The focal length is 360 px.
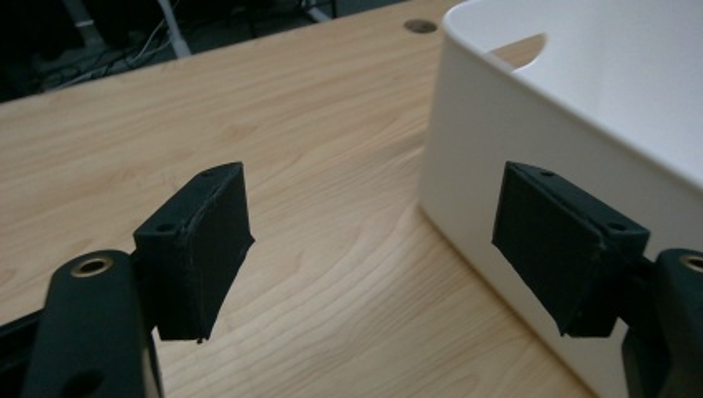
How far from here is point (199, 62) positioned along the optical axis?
453 millimetres

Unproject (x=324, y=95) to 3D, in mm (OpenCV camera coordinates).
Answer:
(-31, -118, 410)

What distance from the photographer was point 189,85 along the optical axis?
0.417 metres

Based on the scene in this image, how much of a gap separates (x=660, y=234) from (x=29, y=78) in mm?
2008

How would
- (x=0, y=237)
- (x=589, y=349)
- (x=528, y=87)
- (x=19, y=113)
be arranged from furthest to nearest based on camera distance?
(x=19, y=113), (x=0, y=237), (x=589, y=349), (x=528, y=87)

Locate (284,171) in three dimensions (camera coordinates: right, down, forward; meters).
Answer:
(-0.061, -0.025, 0.327)

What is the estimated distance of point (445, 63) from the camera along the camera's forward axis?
21.1cm

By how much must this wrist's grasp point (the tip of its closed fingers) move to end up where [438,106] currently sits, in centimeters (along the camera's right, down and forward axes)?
(5.1, -5.5, 12.5)

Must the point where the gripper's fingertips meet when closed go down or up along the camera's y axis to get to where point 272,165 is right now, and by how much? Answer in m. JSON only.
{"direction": "up", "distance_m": 0.027}

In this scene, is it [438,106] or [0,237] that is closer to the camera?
[438,106]

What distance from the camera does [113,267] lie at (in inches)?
2.74

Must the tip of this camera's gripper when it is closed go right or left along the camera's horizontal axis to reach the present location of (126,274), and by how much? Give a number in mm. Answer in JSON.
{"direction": "left", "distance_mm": 48}

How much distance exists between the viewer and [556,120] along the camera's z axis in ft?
0.535

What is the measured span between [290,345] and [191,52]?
1953mm

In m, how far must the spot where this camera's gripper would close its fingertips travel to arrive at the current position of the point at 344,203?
0.198

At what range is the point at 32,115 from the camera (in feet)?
1.230

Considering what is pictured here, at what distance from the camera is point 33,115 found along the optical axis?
14.77 inches

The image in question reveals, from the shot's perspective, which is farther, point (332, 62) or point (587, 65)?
point (332, 62)

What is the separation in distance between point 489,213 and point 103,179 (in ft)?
1.050

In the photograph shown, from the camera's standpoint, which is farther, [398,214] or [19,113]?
[19,113]

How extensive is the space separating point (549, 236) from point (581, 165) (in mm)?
98

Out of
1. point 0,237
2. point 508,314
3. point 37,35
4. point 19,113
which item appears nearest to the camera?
point 508,314

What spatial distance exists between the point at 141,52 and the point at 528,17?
202.1cm

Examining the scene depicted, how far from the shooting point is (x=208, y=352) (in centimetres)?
22.4

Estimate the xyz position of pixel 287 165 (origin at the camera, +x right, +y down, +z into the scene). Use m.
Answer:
(-0.059, -0.032, 0.334)

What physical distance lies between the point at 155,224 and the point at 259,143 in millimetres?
289

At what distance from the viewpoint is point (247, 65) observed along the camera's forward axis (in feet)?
1.476
